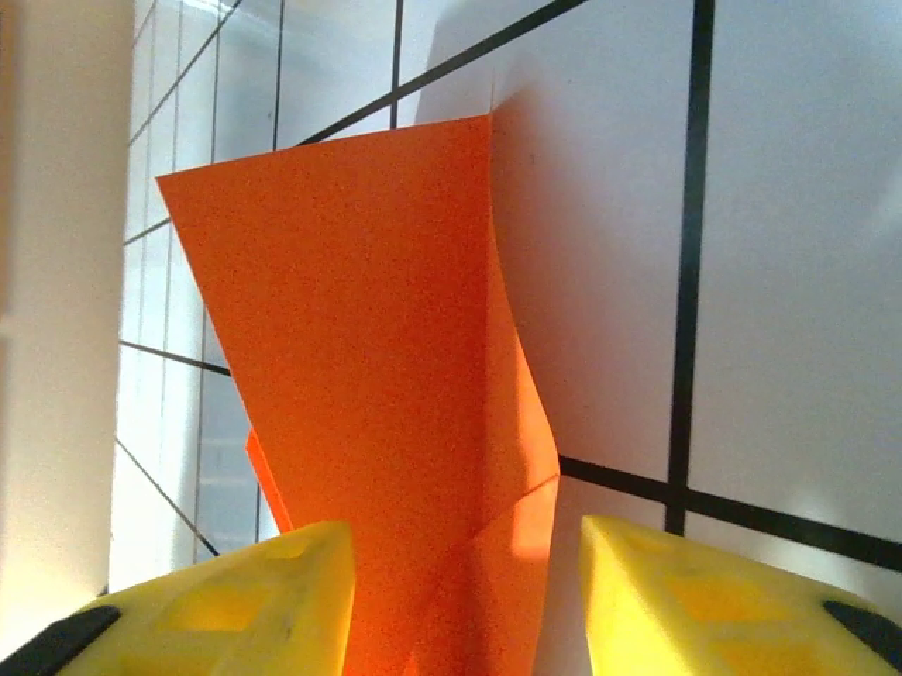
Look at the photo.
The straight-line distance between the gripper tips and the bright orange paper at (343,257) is 64 mm.
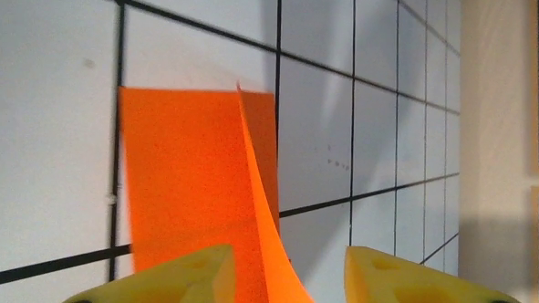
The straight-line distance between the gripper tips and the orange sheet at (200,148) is 94 mm.
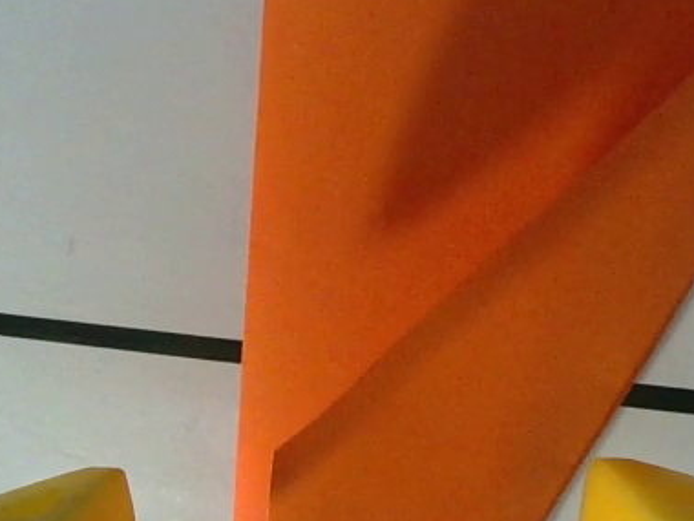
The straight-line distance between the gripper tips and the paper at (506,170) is 51 mm.
